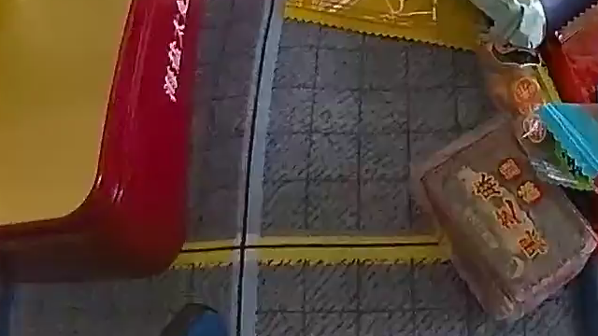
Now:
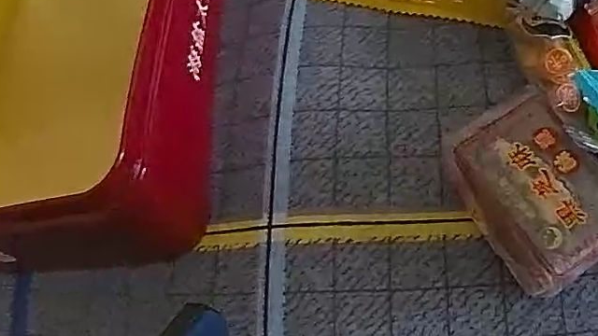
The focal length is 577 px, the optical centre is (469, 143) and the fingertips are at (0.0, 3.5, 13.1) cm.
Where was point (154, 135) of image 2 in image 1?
[132, 155]
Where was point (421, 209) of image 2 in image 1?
[389, 233]
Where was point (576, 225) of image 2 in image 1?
[537, 255]
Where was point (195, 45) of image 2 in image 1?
[172, 65]
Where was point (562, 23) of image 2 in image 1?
[531, 51]
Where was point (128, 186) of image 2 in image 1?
[104, 211]
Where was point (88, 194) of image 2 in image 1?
[66, 219]
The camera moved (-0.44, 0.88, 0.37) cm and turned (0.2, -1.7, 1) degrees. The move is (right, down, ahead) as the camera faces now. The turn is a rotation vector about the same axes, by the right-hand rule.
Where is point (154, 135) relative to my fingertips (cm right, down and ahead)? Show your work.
Match in image 1: (132, 155)
Lens distortion: too large to triangulate
Estimated depth ≈ 13.8 cm
Right of the camera ≈ -8.4 cm
Down from the camera ≈ -0.2 cm
From the fingertips = (right, down, depth) − fingertips = (-8.4, -0.2, 13.8) − (0.0, 3.5, 13.1) = (-8.4, -3.7, 0.7) cm
Is that point where the fingertips would close? no
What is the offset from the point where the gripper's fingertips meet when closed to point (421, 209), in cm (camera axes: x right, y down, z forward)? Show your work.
Match in image 1: (389, 233)
Lens distortion: small
Corrected for the turn = (389, 233) rotated by (-0.2, 1.7, -1) degrees = (408, 236)
Disparity in y = 236 − 209 = 27 px
Pixels from centre = 236 − 143 = 93 px
Depth = (focal length × move down − pixels from centre × move ahead) / disparity = (577 × 0.88 − 93 × 0.37) / 27 = (507.76 − 34.41) / 27 = 473.35 / 27 = 17.5 cm
Right of the camera = (x − centre x) × depth / focal length = (421 − 469) × 17.5 / 577 = -1.5 cm
Down from the camera = (y − centre y) × depth / focal length = (209 − 143) × 17.5 / 577 = 2.0 cm
From the fingertips = (right, down, depth) − fingertips = (-1.5, 2.0, 17.5) − (0.0, 3.5, 13.1) = (-1.5, -1.5, 4.4) cm
Is that point where the fingertips would close? no
